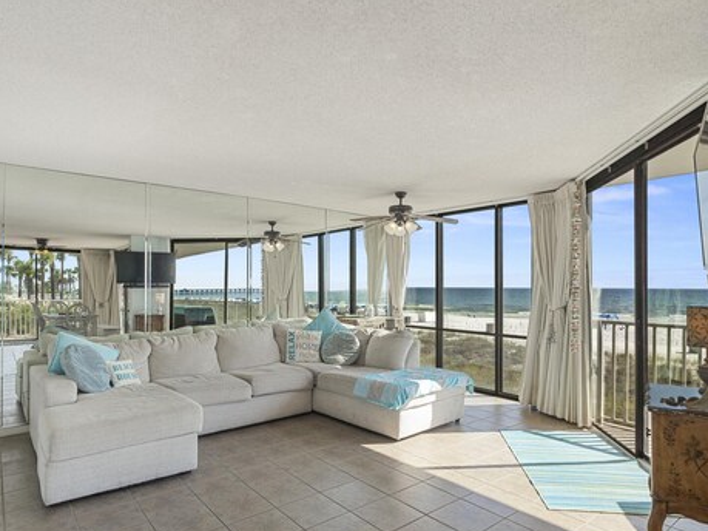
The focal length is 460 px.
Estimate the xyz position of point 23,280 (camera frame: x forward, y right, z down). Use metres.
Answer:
(4.57, -3.24, 0.16)

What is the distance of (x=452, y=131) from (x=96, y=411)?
3.11m

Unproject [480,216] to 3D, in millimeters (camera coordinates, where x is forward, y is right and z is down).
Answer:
(6209, 1729, -649)

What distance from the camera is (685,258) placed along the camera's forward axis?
3.24 m

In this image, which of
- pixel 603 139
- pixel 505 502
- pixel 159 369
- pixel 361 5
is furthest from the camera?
pixel 159 369

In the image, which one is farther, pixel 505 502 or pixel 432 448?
pixel 432 448

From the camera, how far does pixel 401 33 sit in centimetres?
205

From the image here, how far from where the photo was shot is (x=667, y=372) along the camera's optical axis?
4041 millimetres

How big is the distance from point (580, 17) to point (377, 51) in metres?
0.88

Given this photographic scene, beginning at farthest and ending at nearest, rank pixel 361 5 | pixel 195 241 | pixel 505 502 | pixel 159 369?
1. pixel 195 241
2. pixel 159 369
3. pixel 505 502
4. pixel 361 5

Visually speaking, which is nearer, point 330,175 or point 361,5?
point 361,5

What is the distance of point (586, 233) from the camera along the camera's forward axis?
4.42 m

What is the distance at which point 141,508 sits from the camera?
274 cm

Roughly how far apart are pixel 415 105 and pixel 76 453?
2976mm

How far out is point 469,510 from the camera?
2.68 m

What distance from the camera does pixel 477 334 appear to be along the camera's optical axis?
5.82m

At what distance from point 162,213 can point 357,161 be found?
2.50 meters

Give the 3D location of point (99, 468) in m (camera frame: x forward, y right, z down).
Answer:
(2.88, -1.61, 1.29)

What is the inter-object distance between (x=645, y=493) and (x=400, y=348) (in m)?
2.48

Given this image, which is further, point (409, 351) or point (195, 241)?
point (195, 241)

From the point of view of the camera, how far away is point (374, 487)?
9.88 ft

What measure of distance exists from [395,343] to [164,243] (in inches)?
115

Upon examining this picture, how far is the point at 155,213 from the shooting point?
518 centimetres
